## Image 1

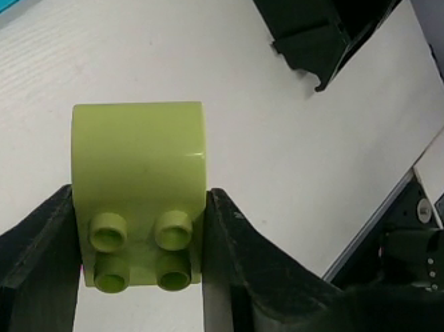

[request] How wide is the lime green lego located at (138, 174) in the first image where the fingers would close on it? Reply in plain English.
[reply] roughly 3.1 centimeters
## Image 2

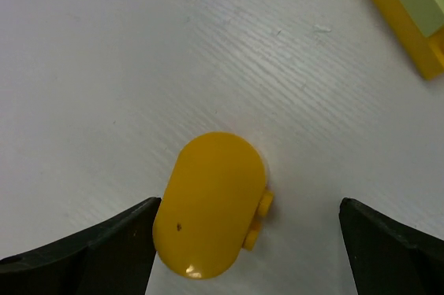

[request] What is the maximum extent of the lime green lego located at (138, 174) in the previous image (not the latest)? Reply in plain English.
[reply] close to 4.8 centimeters
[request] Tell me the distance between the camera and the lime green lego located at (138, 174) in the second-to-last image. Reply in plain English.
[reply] Approximately 12.0 centimeters.
